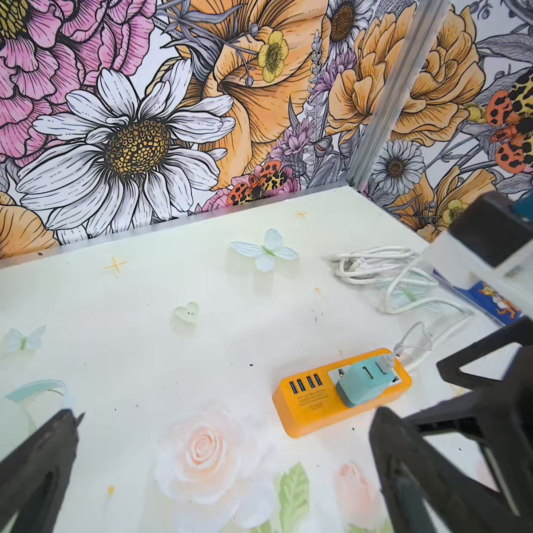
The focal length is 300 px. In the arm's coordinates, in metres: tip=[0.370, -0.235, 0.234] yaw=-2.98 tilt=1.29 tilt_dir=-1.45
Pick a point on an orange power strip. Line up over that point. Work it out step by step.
Orange power strip: pixel (312, 407)
Going straight down, the gripper lands: below the image
Error right in the image ≈ 0.118 m
Error up in the image ≈ 0.092 m
Image right, in the arm's axes = (cos(yaw), sin(yaw)) = (cos(-2.98), sin(-2.98)) = (-0.987, -0.161)
Image up, in the arm's axes = (-sin(yaw), cos(yaw)) = (0.161, -0.987)
Move = error right · image right + error up · image up = 0.118 · (-0.987, -0.161) + 0.092 · (0.161, -0.987) = (-0.102, -0.110) m
New position = tip + move = (0.370, -0.235) + (-0.102, -0.110) = (0.268, -0.345) m
Length of the move = √((-0.102)² + (-0.110)²) = 0.150 m
Lined up before moving (within 0.02 m)? 0.150 ≥ 0.02, so no
